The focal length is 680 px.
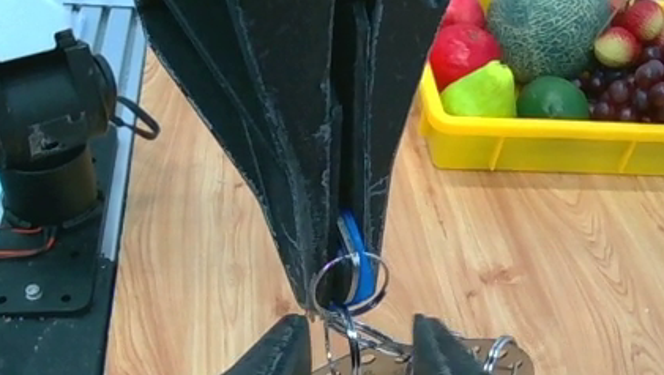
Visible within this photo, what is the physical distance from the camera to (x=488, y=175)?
606 mm

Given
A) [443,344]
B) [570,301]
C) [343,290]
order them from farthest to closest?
1. [570,301]
2. [343,290]
3. [443,344]

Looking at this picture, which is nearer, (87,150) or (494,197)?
(87,150)

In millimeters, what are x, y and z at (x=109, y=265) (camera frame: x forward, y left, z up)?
(490, 158, -57)

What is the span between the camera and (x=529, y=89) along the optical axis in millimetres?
603

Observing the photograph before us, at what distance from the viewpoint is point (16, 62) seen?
1.330 ft

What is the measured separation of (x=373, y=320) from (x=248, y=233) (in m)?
0.123

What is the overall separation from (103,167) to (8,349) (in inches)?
6.86

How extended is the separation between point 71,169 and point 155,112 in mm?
167

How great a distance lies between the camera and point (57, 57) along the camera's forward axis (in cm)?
41.8

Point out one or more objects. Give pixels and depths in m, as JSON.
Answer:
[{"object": "yellow fruit tray", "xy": [619, 148], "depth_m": 0.592}]

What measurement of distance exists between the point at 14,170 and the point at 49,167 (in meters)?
0.021

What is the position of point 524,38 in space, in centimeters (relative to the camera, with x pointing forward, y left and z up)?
(64.5, -18.3, 13.9)

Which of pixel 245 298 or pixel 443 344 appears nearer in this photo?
pixel 443 344

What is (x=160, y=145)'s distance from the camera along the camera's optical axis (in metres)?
0.596

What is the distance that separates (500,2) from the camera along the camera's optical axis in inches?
26.29

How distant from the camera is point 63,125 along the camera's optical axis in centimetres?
42.6

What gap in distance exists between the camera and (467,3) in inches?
27.09
